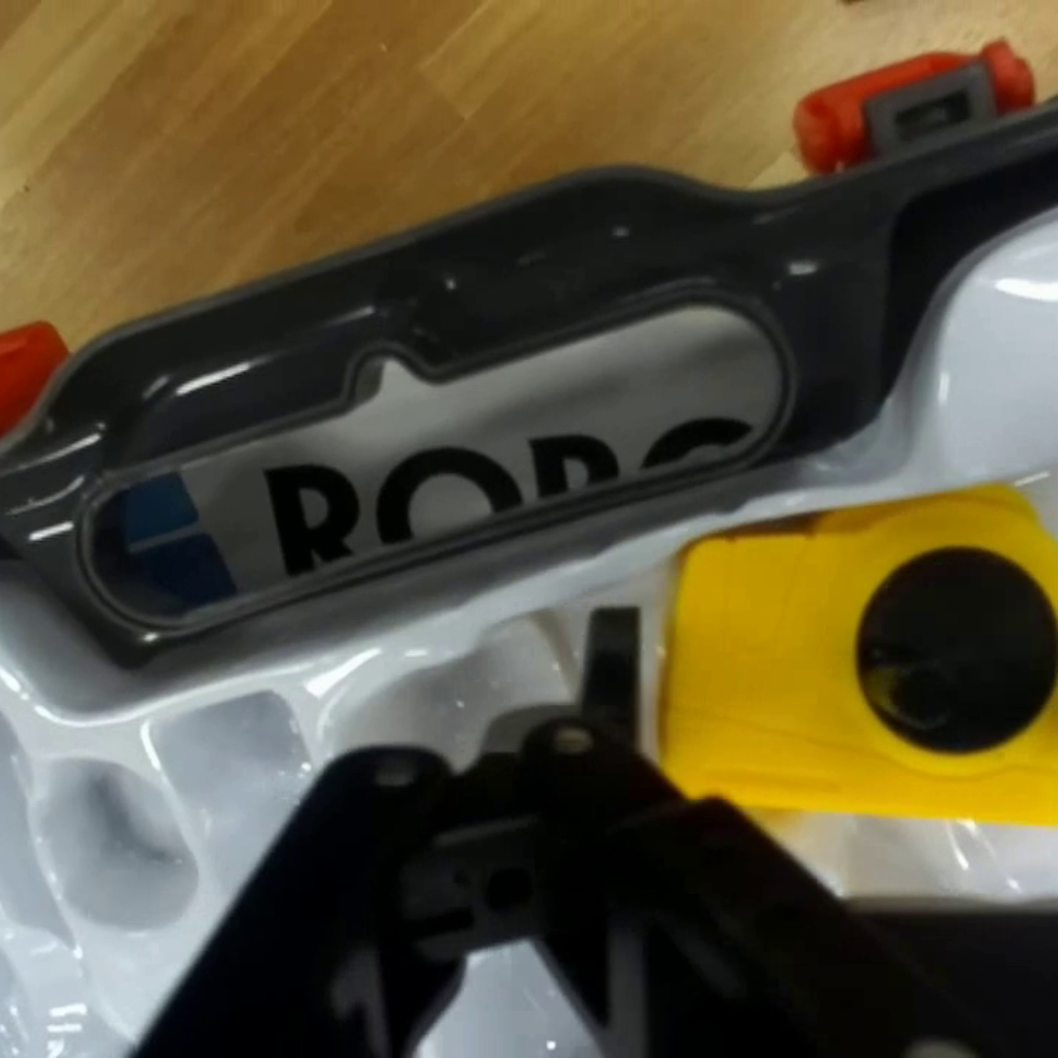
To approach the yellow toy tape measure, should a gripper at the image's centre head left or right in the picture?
right
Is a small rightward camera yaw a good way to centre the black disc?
yes
